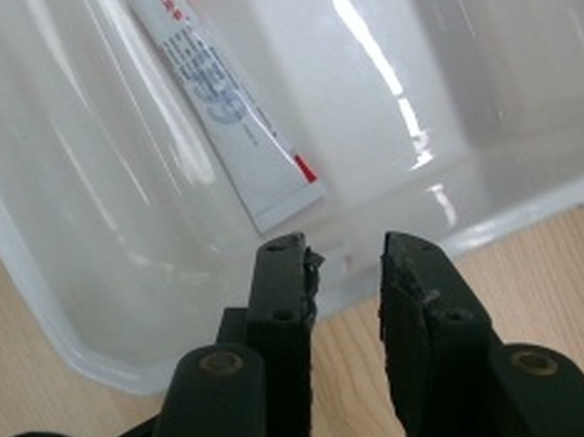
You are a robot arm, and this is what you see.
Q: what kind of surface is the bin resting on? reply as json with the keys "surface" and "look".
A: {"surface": "tabletop", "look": "light wood grain"}
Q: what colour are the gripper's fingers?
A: the gripper's fingers are black.
Q: Estimate depth: the white tube near (219, 90).
A: 23.0 cm
Q: Estimate how far from the lens the spot at pixel (545, 31) is.
A: 22.7 cm
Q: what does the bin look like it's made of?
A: it looks like it's made of translucent plastic.
